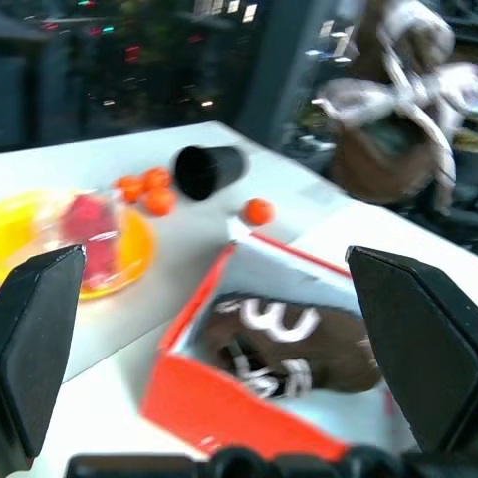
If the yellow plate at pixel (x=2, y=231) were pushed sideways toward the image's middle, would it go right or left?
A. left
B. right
B.
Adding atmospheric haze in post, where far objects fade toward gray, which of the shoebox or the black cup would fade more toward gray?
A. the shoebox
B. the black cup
B.
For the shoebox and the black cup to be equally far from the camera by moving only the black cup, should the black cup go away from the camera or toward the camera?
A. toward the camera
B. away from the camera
A.
